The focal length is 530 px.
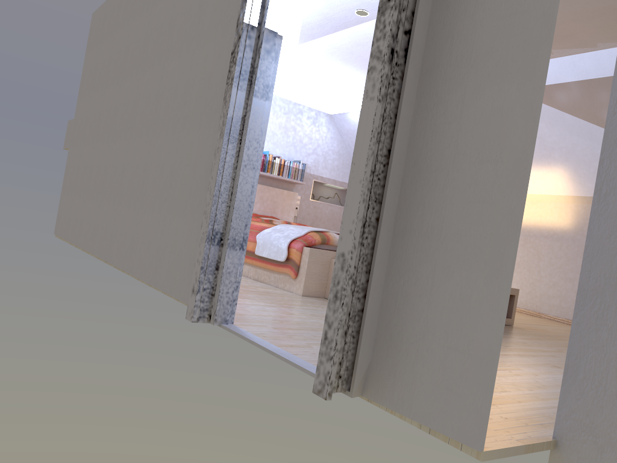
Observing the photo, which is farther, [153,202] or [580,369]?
[153,202]

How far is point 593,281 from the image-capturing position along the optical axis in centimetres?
149

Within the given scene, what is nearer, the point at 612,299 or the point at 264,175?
the point at 612,299

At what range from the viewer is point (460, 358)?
139 centimetres

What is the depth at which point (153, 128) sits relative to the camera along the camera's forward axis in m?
3.59

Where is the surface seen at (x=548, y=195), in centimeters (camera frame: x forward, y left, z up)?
(574, -257, 39)

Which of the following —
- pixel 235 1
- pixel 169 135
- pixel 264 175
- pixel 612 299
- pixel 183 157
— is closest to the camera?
pixel 612 299

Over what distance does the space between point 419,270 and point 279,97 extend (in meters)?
5.96

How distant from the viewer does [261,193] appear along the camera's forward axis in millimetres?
7010

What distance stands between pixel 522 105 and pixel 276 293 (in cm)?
271

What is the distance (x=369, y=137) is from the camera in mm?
1531

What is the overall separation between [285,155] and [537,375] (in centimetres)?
532

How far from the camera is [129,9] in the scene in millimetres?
4515

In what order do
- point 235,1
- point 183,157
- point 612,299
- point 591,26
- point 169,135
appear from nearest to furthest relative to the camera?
point 612,299 < point 235,1 < point 183,157 < point 169,135 < point 591,26

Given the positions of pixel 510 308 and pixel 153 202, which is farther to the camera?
pixel 510 308

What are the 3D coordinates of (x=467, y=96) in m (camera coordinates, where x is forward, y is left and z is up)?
(1.49, -0.44, 0.37)

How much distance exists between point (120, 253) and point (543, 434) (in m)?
3.05

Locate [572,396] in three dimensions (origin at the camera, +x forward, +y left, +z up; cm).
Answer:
(149, -74, -46)

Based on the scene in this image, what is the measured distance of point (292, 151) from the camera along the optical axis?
24.1 feet

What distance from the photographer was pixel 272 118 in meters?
7.11

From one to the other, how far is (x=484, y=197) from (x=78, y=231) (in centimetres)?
429

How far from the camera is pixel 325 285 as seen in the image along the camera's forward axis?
4.04m

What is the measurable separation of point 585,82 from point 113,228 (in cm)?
417
